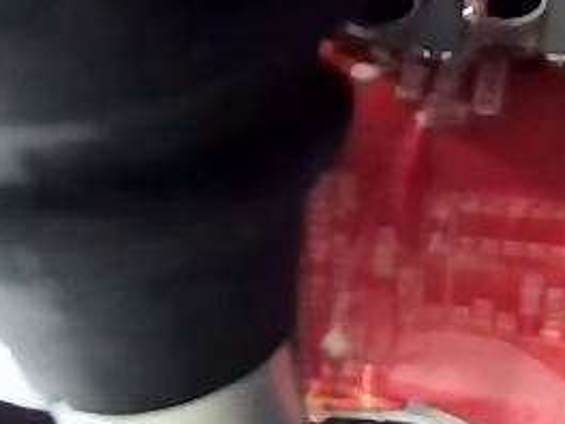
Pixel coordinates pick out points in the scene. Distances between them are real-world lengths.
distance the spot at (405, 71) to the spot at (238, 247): 0.049 m.
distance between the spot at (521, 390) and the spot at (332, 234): 0.036 m.
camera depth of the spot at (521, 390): 0.088 m.
